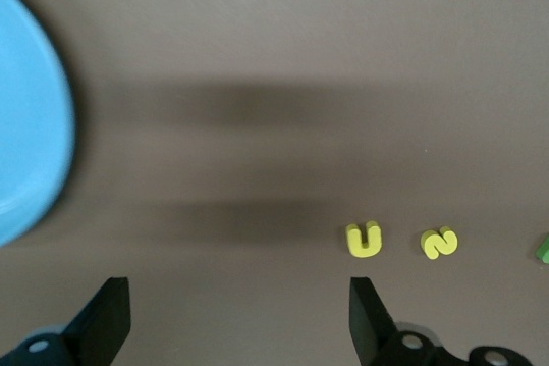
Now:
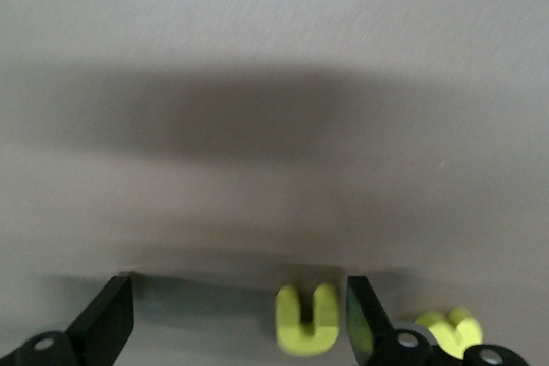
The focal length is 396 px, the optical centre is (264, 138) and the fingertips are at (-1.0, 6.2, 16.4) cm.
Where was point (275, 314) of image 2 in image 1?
[346, 238]
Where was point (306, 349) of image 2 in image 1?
[364, 253]
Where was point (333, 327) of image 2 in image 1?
[378, 241]
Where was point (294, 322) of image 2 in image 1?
[358, 242]
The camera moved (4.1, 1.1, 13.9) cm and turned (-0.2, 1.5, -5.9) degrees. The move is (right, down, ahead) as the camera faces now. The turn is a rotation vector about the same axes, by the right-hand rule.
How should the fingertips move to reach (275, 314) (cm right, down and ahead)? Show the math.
Match in image 1: (346, 238)
Lens distortion: small
Without the rotation = (346, 238) rotated by (0.2, -1.5, 5.9) degrees = (325, 243)
Shift in y = 243 - 314 = -71 px
Pixels from centre = 243 - 138 = 105 px
Depth = (focal length * move down - pixels from centre * move ahead) / shift = (396 * 1.1 - 105 * 13.9) / (-71) = (435.6 - 1459.5) / (-71) = -1023.9 / (-71) = 14.4 cm
Right of the camera = (x - centre x) * depth / focal length = (275 - 264) * 14.4 / 396 = 0.4 cm
Down from the camera = (y - centre y) * depth / focal length = (314 - 138) * 14.4 / 396 = 6.4 cm
From the fingertips = (right, down, depth) - fingertips = (0.4, 6.4, 14.4) - (-1.0, 6.2, 16.4) = (1.4, 0.2, -2.0) cm
Is that point where the fingertips would close? yes
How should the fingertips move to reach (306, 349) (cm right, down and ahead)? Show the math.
Match in image 1: (364, 253)
Lens distortion: small
Without the rotation = (364, 253) rotated by (0.2, -1.5, 5.9) degrees = (341, 260)
Shift in y = 260 - 349 = -89 px
Pixels from centre = 260 - 138 = 122 px
Depth = (focal length * move down - pixels from centre * move ahead) / shift = (396 * 1.1 - 122 * 13.9) / (-89) = (435.6 - 1695.8) / (-89) = -1260.2 / (-89) = 14.2 cm
Right of the camera = (x - centre x) * depth / focal length = (306 - 264) * 14.2 / 396 = 1.5 cm
Down from the camera = (y - centre y) * depth / focal length = (349 - 138) * 14.2 / 396 = 7.6 cm
From the fingertips = (right, down, depth) - fingertips = (1.5, 7.6, 14.2) - (-1.0, 6.2, 16.4) = (2.5, 1.4, -2.2) cm
Is that point where the fingertips would close? maybe
